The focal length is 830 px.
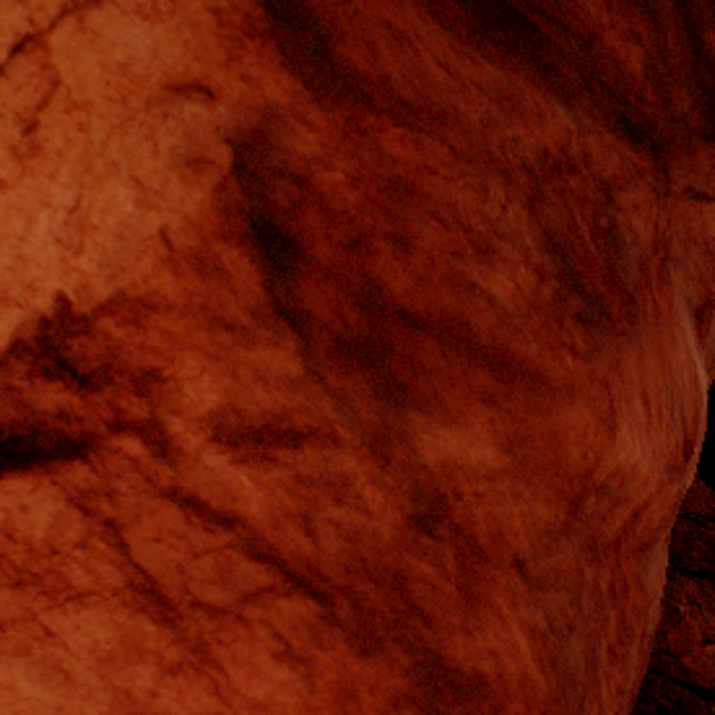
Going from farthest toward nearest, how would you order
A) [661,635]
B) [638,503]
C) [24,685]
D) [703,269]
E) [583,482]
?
[661,635], [703,269], [638,503], [583,482], [24,685]

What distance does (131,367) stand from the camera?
6913 millimetres

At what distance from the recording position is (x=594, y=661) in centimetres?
771

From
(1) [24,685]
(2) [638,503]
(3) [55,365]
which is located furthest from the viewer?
(2) [638,503]

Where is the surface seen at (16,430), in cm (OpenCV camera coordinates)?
(-254, 63, 698)

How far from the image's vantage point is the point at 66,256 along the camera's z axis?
716cm

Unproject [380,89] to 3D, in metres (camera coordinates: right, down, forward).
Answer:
(0.28, -2.24, 7.63)

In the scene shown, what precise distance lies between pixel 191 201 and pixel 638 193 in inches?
191

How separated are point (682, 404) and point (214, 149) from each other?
18.2ft

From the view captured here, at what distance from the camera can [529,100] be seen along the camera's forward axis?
28.1 ft

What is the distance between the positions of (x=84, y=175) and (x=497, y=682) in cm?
527

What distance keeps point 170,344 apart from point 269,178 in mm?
1598

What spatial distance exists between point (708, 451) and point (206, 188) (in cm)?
1825

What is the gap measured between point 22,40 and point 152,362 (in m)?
2.82

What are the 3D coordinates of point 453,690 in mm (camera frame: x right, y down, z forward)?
(810, 2791, 6613)

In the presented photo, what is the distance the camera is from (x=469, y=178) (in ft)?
24.8

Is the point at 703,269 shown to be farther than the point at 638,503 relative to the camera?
Yes

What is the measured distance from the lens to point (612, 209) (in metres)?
8.85

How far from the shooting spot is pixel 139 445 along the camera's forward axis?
682 cm

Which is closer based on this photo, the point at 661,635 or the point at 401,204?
the point at 401,204

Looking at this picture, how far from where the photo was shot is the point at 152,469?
6.78m

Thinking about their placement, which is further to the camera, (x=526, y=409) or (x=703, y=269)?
(x=703, y=269)

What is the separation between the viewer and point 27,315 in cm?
717
